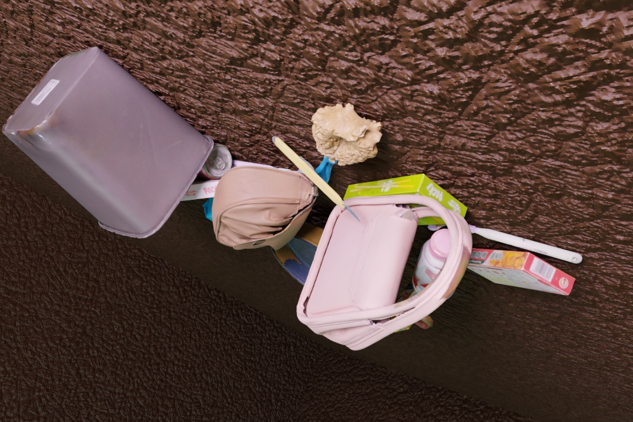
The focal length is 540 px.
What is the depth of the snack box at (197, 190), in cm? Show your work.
Edge pixels: (181, 200), (219, 180)
True span across the view ≈ 7.3 cm
Span in the image = sqrt((219 - 181)^2 + (200 - 180)^2) = 43 px
Depth = focal length * true span / span in the image = 540 * 7.3 / 43 = 91.7 cm
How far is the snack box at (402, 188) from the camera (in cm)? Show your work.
Edge pixels: (367, 182), (465, 215)
True span across the view ≈ 14.1 cm
Span in the image = sqrt((465 - 367)^2 + (215 - 182)^2) = 103 px
Depth = focal length * true span / span in the image = 540 * 14.1 / 103 = 73.9 cm
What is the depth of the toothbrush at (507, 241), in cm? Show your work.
Edge pixels: (430, 225), (582, 260)
True span across the view ≈ 20.4 cm
Span in the image = sqrt((582 - 430)^2 + (260 - 225)^2) = 156 px
Depth = focal length * true span / span in the image = 540 * 20.4 / 156 = 70.6 cm
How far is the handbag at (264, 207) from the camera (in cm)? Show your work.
Edge pixels: (212, 206), (313, 206)
True span across the view ≈ 15.4 cm
Span in the image = 313 - 212 = 101 px
Depth = focal length * true span / span in the image = 540 * 15.4 / 101 = 82.3 cm
